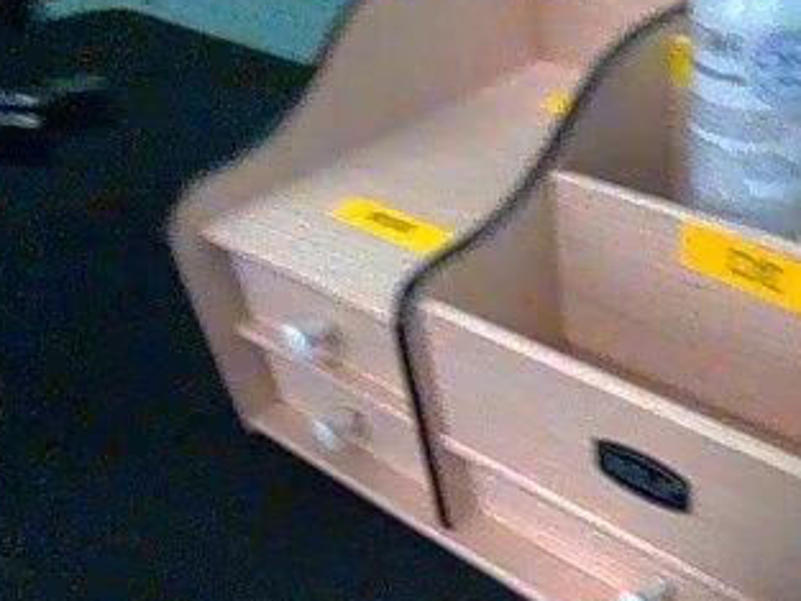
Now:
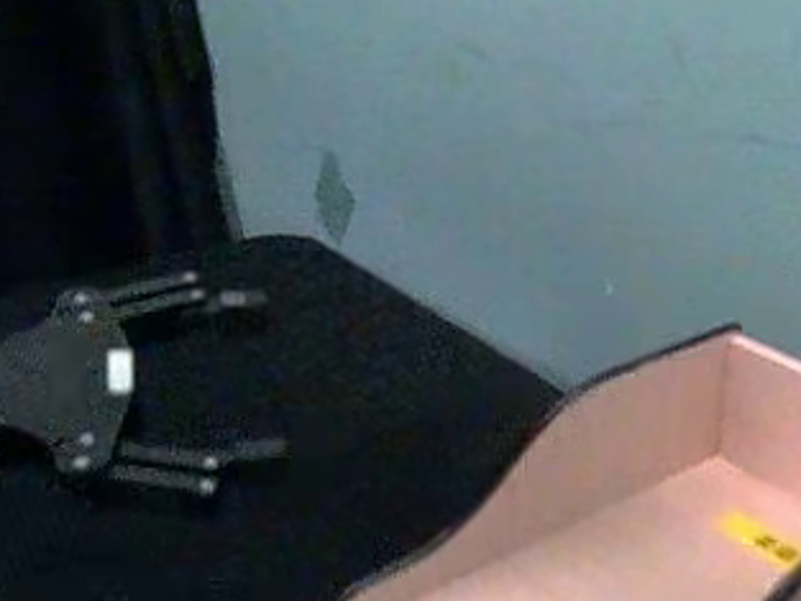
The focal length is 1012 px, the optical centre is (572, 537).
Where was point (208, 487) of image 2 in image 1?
[31, 123]
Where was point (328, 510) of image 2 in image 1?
hidden
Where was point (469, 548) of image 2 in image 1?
[305, 144]
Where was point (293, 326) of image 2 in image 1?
[120, 87]
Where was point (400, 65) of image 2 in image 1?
out of view
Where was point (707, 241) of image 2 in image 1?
out of view
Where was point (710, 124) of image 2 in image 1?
out of view
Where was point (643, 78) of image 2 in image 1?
out of view
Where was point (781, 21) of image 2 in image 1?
out of view
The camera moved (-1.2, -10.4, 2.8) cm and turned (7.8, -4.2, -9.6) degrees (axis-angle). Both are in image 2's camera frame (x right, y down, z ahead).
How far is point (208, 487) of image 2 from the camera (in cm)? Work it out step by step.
In image 1: (31, 123)
Lens distortion: small
Corrected for the turn = (31, 123) rotated by (-7.8, 4.2, 9.6) degrees = (204, 216)
Shift in y = 216 - 487 = -271 px
Pixels from centre = 216 - 537 = -321 px
Depth = (focal length × move down - pixels from centre × move ahead) / shift = (1012 × (-10.4) - (-321) × 2.8) / (-271) = (-10524.8 - (-898.8)) / (-271) = -9626 / (-271) = 35.5 cm
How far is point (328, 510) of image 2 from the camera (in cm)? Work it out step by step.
In image 1: hidden, so can't triangulate
Depth by eye ≈ 53.2 cm
